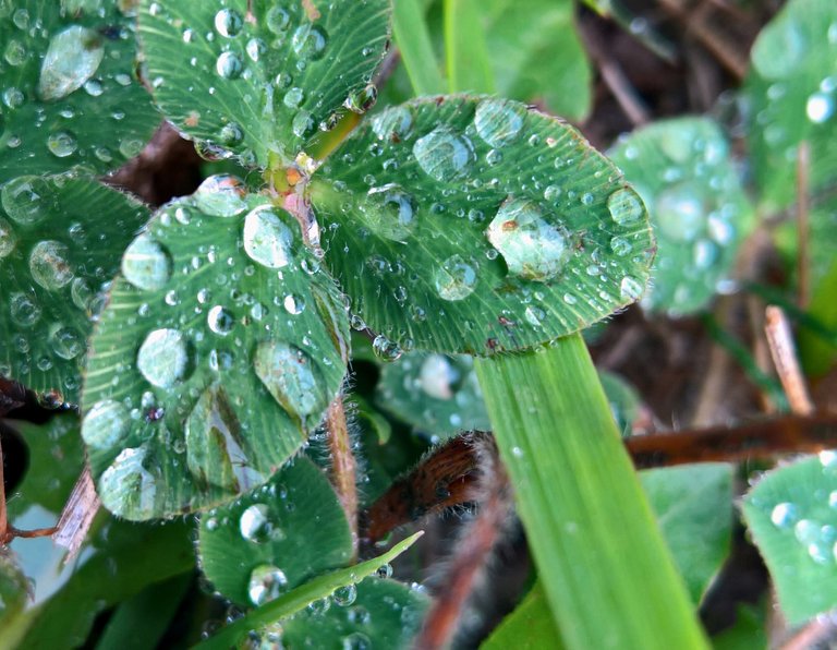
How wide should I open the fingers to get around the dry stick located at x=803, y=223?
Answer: Roughly 0.001 m.
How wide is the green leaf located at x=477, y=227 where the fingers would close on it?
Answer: roughly 0.015 m
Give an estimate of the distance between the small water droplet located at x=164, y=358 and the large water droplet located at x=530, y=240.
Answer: Best guess: 0.021 m.
